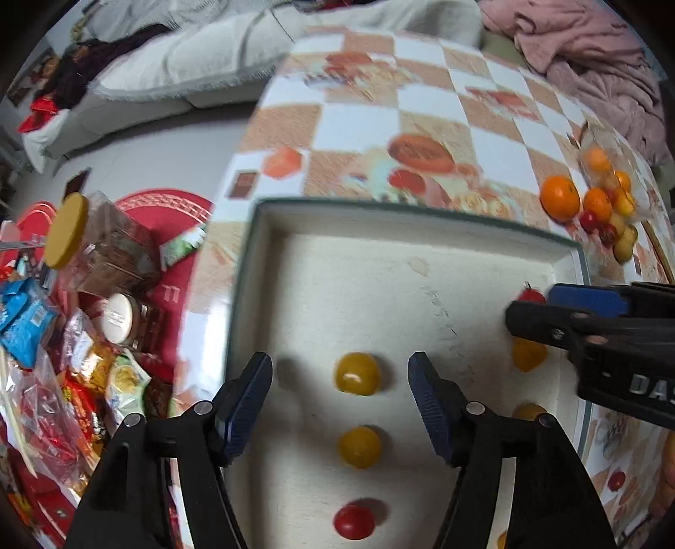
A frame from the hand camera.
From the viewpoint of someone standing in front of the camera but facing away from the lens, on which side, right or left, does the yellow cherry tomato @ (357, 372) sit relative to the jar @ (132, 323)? Right.
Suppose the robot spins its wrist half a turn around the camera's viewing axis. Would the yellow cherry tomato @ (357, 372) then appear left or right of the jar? Left.
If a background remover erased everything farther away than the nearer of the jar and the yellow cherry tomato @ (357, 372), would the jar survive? No.
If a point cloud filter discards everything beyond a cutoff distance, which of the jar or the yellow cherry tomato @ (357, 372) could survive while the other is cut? The yellow cherry tomato.
